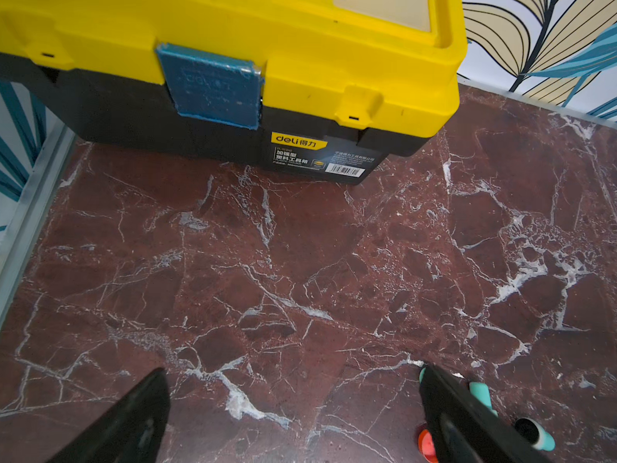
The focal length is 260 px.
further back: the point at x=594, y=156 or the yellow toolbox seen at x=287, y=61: point at x=594, y=156
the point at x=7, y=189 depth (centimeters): 27.8
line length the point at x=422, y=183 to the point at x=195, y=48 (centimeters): 31.2
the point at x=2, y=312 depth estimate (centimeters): 24.1
